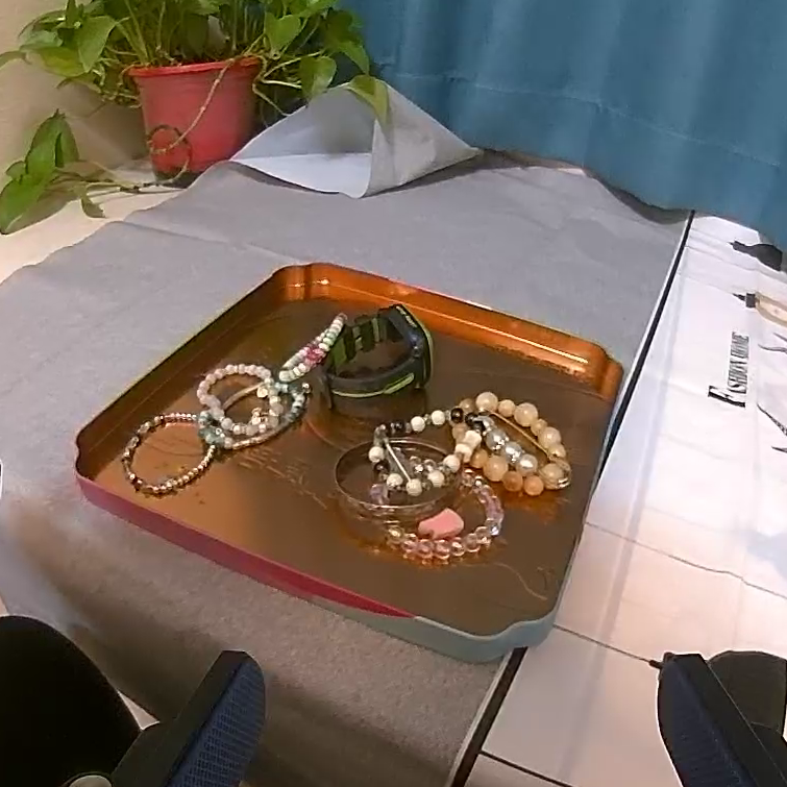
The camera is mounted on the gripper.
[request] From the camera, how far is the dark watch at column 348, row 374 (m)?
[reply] About 0.354 m from the camera.
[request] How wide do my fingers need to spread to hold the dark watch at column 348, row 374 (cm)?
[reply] 6.3 cm
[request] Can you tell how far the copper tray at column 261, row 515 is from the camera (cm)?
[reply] 29.2 cm or so.
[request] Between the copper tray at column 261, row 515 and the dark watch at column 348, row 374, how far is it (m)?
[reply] I get 0.103 m.
